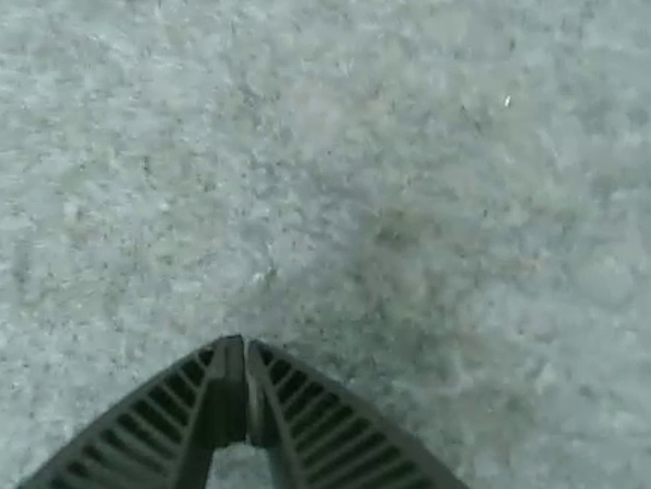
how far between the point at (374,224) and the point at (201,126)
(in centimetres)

6.0 cm.

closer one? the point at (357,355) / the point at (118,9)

The point at (357,355).

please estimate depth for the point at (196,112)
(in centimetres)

20.4 cm.

